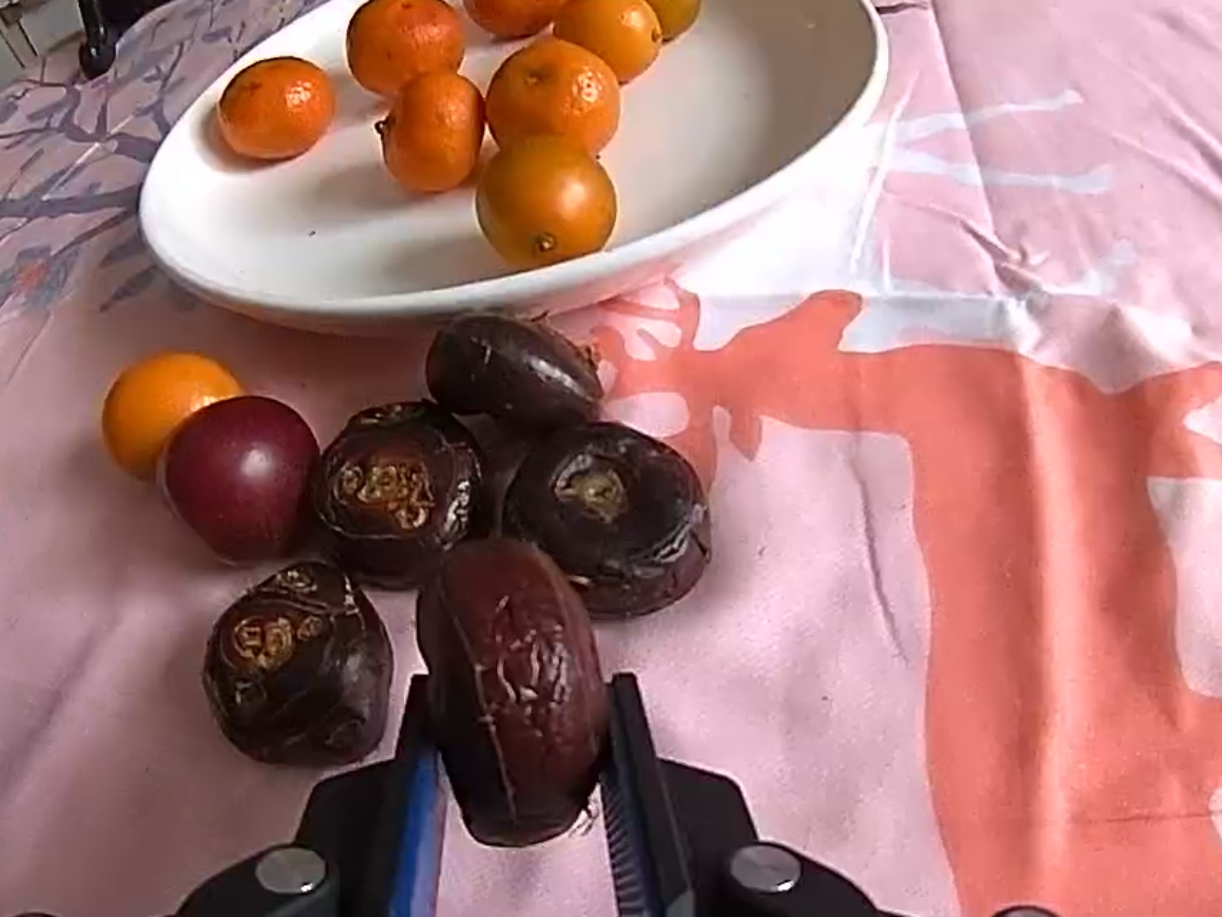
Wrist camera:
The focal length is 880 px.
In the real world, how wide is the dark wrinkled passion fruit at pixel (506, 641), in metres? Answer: 0.022
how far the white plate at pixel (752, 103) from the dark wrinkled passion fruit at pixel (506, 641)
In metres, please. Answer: 0.228
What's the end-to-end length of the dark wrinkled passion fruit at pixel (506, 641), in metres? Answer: 0.040
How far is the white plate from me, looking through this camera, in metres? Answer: 0.265
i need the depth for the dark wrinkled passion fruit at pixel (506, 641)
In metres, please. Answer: 0.106
